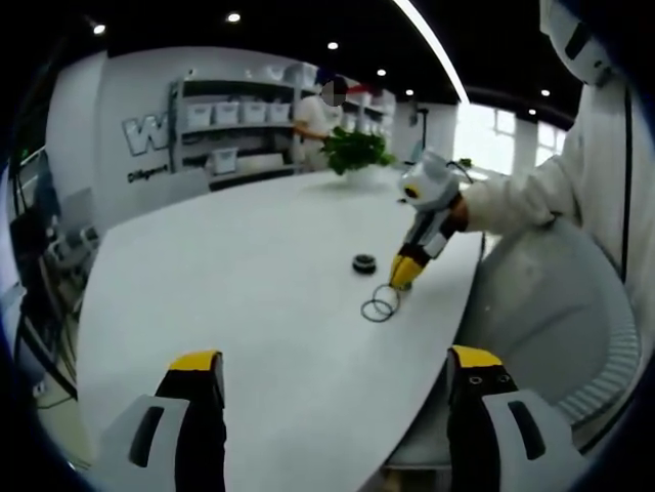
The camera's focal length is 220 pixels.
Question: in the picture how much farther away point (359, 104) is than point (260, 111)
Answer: 1.13 m.

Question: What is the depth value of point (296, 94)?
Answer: 2.17 m.

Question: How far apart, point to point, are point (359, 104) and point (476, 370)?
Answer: 3.96 m.

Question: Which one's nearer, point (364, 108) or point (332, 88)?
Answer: Point (332, 88).

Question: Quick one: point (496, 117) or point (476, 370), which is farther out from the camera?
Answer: Point (496, 117).

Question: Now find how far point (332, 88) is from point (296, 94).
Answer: 1.06 m.

